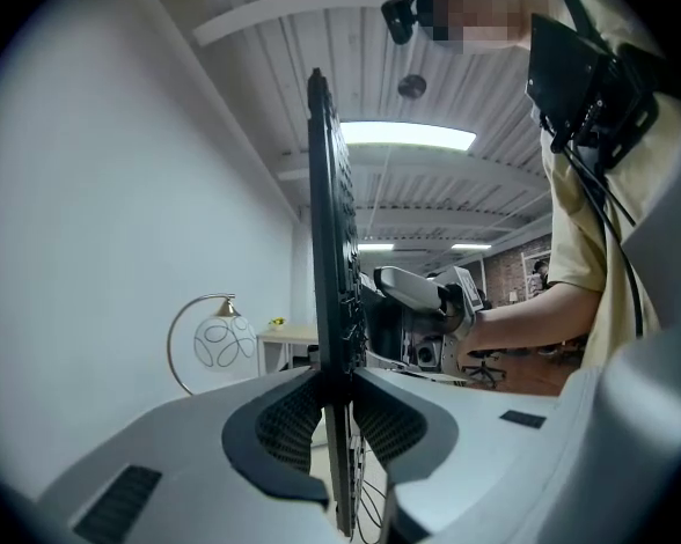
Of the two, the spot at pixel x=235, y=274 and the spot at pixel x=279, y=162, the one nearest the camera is the spot at pixel x=235, y=274.
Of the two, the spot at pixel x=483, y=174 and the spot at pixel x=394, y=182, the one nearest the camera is the spot at pixel x=483, y=174.
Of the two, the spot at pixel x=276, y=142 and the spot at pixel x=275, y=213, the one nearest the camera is the spot at pixel x=276, y=142.
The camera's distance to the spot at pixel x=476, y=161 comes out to 1.89m.
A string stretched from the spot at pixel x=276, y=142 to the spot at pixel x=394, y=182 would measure 1.87m.
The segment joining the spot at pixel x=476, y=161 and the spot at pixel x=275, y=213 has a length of 2.98m.
